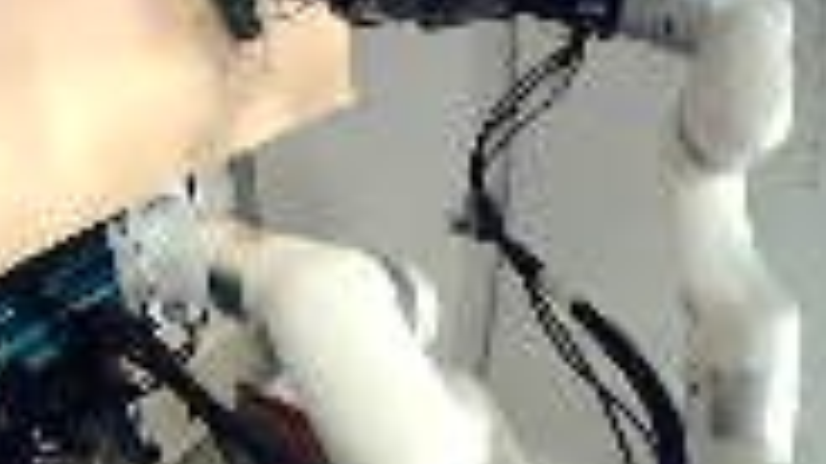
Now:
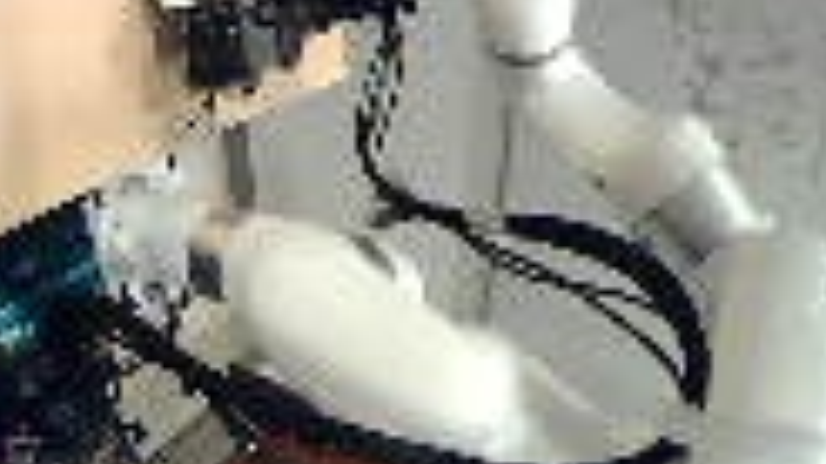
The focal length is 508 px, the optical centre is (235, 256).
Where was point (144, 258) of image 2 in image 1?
[164, 278]
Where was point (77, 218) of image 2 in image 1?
[98, 242]
